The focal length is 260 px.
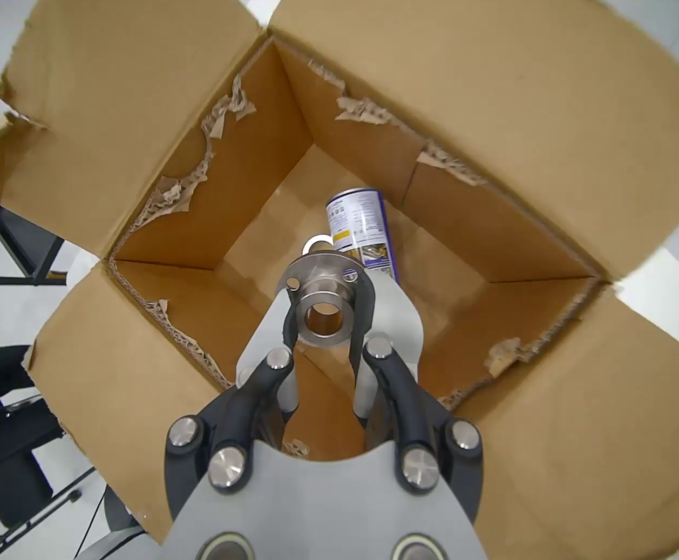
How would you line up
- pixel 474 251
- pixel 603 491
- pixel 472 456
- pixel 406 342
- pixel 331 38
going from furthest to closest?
pixel 474 251 → pixel 331 38 → pixel 603 491 → pixel 406 342 → pixel 472 456

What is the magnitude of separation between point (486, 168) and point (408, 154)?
2.31 inches

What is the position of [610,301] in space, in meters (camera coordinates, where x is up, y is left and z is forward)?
(-0.014, -0.172, 0.157)

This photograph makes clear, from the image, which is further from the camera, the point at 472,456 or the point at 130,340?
the point at 130,340

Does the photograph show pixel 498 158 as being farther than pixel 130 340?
No

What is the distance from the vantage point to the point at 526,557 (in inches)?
5.66

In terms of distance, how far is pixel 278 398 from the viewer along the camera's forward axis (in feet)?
0.269

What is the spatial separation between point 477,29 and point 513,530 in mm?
316

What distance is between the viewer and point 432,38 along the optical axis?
0.522 ft

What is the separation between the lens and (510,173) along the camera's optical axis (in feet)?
0.530

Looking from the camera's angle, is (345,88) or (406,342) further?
(345,88)

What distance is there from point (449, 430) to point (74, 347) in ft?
0.931

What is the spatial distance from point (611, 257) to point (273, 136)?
11.87 inches

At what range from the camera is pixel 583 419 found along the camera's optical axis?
0.493 feet

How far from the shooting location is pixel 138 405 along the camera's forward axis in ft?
0.634

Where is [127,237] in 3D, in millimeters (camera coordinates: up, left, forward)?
(36, 184, 214)

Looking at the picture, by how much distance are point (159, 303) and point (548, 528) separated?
1.044ft

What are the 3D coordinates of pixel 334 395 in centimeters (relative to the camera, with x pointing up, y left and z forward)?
(-14.2, 0.8, 31.3)

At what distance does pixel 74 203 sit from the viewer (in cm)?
18.8

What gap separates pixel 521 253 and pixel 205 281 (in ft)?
1.087

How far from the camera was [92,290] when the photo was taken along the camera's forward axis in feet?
0.678

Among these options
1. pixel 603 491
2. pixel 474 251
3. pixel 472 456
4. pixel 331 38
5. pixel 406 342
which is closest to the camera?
pixel 472 456

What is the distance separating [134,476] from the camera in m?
0.186
